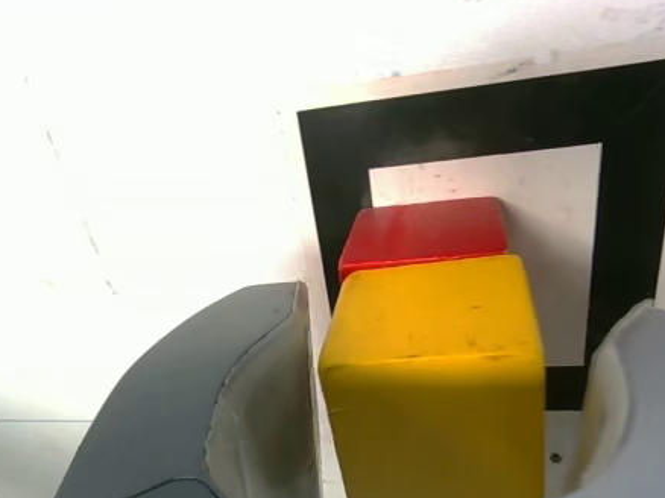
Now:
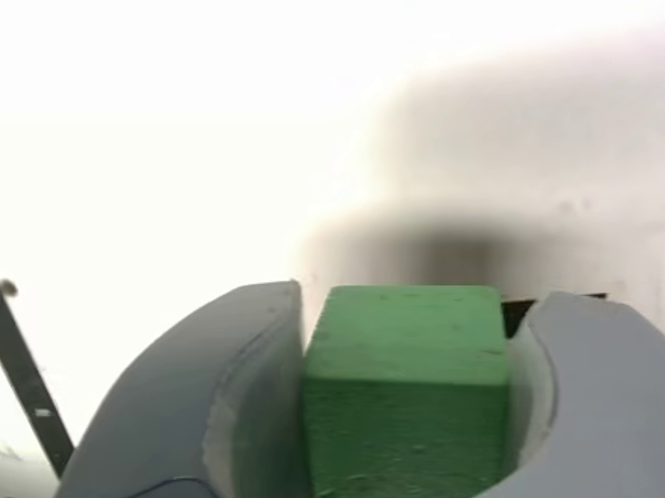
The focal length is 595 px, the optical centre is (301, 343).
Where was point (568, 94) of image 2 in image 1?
out of view
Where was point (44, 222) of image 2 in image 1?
out of view
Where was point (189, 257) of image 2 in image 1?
[20, 19]
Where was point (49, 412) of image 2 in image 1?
out of view
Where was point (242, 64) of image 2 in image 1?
out of view
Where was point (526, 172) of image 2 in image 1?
out of view
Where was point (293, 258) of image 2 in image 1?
[170, 13]
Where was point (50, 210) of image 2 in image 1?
out of view
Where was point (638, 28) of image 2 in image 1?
out of view
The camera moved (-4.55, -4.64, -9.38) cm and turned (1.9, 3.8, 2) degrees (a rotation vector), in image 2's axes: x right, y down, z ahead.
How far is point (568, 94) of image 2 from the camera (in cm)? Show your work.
Match in image 1: out of view, so can't triangulate
Depth ~ 20.8 cm
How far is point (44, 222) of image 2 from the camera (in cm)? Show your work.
Match in image 1: out of view, so can't triangulate
Depth ~ 25.9 cm
